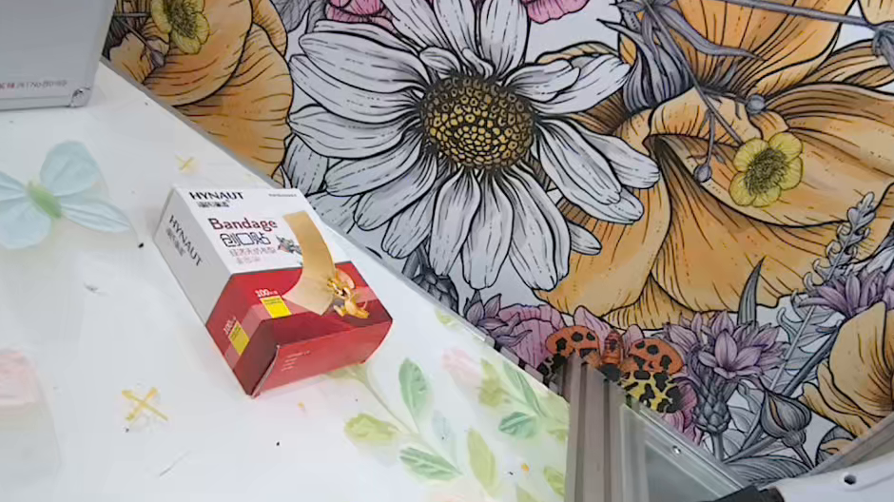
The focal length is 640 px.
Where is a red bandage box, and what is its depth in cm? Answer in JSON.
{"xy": [273, 287], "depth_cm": 40.6}
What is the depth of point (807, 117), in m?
0.530
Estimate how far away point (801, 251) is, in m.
0.582
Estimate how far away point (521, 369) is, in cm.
60.0
